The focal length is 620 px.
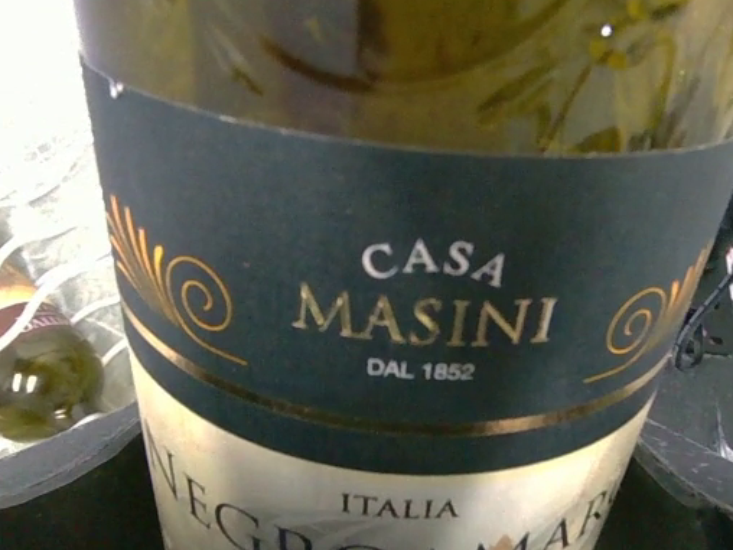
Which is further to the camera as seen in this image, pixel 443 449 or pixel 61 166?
pixel 61 166

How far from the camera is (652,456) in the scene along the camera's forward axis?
0.293 ft

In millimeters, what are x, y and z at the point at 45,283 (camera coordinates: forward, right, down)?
(474, -234, 7)

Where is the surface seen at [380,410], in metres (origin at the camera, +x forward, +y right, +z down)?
(0.060, 0.001, 0.013)

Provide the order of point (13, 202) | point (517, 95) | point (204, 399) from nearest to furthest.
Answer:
point (517, 95)
point (204, 399)
point (13, 202)

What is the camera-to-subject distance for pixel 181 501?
81mm

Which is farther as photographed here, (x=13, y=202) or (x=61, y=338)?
(x=13, y=202)

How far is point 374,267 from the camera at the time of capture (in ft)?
0.176

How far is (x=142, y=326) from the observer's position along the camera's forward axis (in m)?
0.071

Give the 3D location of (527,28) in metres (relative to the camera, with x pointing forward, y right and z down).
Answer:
(0.045, 0.012, -0.018)

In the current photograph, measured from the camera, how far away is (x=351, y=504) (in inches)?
2.62

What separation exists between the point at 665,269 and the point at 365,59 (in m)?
0.036

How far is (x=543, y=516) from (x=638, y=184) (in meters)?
0.040

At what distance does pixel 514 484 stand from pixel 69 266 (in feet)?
1.574

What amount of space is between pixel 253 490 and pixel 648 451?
60 millimetres

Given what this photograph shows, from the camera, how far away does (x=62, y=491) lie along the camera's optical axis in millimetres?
83

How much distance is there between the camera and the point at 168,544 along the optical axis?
0.311ft

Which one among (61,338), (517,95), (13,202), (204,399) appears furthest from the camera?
(13,202)

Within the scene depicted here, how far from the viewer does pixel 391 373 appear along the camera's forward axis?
5.8 centimetres

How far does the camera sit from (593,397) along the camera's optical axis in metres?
0.064

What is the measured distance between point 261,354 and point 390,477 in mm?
19
